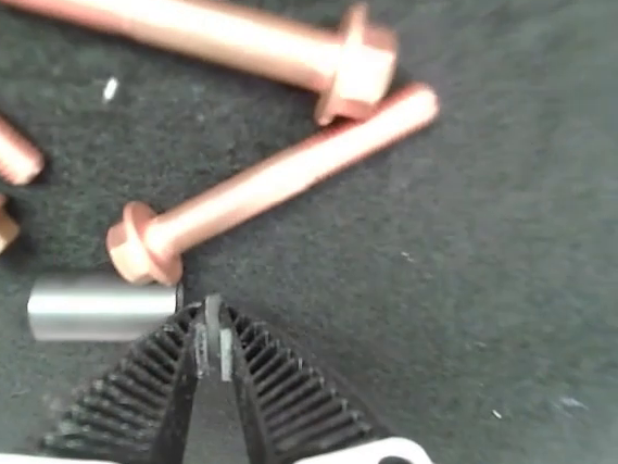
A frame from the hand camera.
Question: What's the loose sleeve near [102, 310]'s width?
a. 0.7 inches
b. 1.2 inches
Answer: a. 0.7 inches

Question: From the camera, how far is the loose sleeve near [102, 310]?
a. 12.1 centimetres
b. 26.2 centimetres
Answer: a. 12.1 centimetres

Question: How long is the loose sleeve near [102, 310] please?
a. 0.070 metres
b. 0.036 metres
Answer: b. 0.036 metres

